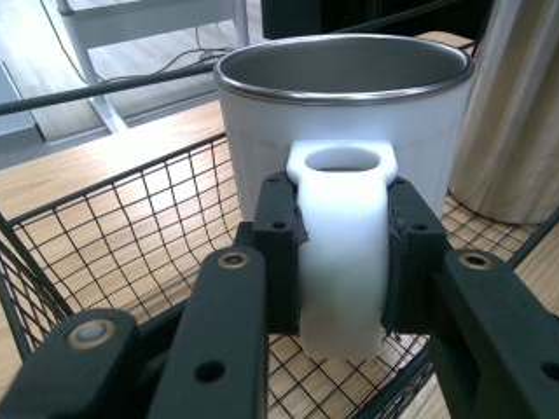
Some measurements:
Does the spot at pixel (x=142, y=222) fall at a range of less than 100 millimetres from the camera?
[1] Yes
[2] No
[2]
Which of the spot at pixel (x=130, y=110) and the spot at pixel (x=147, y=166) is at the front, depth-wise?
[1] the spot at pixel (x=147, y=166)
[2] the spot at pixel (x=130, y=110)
[1]
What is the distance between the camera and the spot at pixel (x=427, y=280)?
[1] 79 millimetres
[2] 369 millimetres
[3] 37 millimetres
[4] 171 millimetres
[1]
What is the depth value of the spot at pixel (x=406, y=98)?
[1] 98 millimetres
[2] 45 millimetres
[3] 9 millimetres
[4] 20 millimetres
[1]
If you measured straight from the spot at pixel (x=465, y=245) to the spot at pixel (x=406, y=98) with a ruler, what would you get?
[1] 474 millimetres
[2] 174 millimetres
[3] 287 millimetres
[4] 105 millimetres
[2]
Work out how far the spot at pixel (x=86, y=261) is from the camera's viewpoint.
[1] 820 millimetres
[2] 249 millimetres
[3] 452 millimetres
[2]
